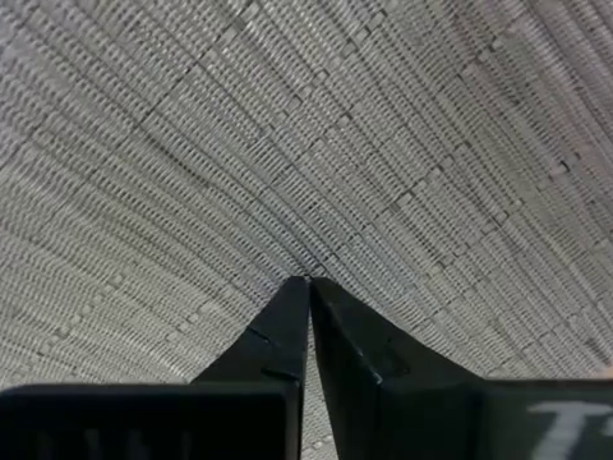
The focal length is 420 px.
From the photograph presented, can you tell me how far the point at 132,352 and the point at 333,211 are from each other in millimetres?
67

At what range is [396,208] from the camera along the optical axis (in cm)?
10.7

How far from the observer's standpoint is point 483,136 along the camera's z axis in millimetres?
104

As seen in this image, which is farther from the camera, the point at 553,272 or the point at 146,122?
the point at 553,272

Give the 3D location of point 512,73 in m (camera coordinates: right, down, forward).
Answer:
(0.048, -0.037, 0.100)

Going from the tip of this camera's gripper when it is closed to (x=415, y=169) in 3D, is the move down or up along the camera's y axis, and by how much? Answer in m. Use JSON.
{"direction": "up", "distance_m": 0.033}

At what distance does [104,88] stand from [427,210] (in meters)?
0.082

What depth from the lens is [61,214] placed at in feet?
0.316

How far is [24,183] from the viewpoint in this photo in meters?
0.093

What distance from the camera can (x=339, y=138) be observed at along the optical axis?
0.326 feet

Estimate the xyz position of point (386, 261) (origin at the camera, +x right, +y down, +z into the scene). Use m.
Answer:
(0.021, 0.008, 0.112)

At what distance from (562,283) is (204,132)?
0.348 ft

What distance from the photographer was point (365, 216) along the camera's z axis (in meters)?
0.107

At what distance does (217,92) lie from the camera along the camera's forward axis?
0.302ft

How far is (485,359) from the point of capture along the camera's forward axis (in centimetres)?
12.8

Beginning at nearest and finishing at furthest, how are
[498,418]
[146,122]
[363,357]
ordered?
[498,418], [363,357], [146,122]

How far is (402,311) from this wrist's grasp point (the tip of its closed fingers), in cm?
2.5

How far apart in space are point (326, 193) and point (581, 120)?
6.5 centimetres

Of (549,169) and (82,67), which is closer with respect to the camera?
(82,67)

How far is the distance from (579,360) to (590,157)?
0.064m

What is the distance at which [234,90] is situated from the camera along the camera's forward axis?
0.092m

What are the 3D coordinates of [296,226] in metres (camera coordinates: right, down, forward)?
(-0.003, -0.001, 0.105)

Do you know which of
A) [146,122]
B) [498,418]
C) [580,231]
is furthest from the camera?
[580,231]

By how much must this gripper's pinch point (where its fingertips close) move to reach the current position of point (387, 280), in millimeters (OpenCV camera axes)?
(18, -5, 4)

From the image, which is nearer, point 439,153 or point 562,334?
point 439,153

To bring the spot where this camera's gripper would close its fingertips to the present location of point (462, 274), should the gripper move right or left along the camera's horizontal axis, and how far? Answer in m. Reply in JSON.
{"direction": "right", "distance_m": 0.039}
